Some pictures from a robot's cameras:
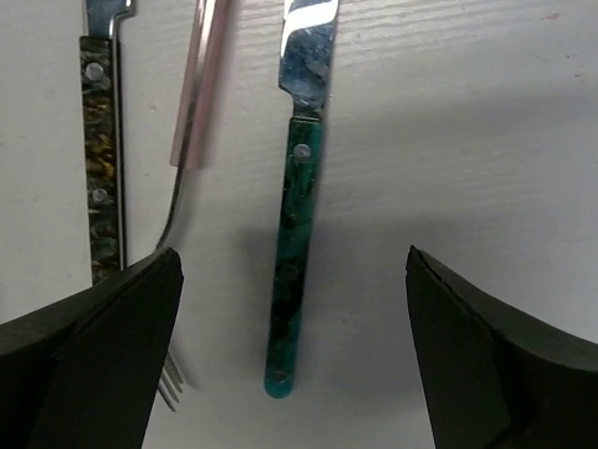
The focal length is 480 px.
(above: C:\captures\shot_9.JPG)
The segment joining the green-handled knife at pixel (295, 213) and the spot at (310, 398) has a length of 0.084m.
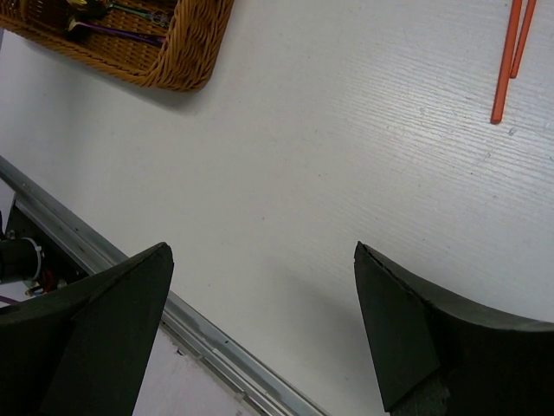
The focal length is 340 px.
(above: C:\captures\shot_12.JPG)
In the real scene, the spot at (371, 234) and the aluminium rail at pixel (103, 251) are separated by 0.360m, point to point.
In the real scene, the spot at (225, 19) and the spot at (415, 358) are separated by 0.367m, point to point.
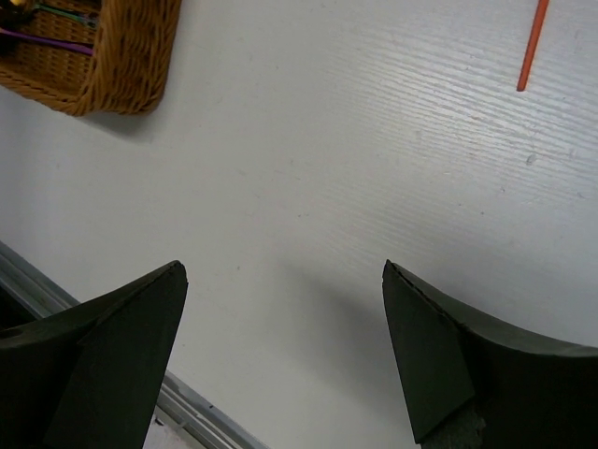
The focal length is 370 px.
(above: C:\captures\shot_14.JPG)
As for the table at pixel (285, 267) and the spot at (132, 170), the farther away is the spot at (132, 170).
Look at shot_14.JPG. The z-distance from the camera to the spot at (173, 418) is 0.357m.
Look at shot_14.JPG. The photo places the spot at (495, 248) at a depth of 0.219m.
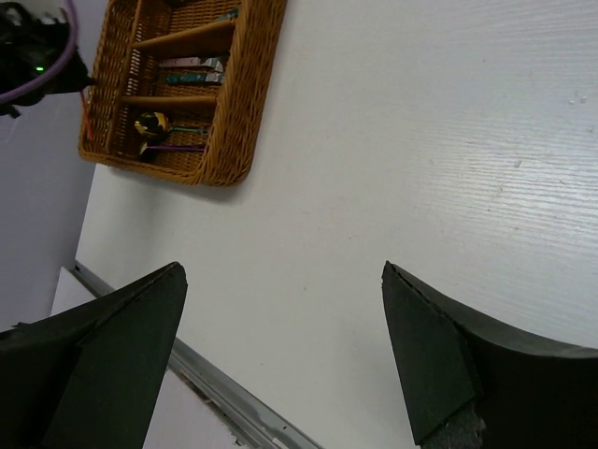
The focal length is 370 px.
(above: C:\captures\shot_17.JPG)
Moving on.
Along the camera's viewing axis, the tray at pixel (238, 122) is 0.424m out.
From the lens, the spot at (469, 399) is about 0.074m away.
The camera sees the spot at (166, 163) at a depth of 0.558m.
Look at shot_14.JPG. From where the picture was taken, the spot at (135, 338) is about 0.103m away.
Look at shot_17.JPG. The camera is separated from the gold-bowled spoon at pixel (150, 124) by 0.548m.
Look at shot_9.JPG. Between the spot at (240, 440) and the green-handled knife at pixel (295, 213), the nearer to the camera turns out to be the green-handled knife at pixel (295, 213).
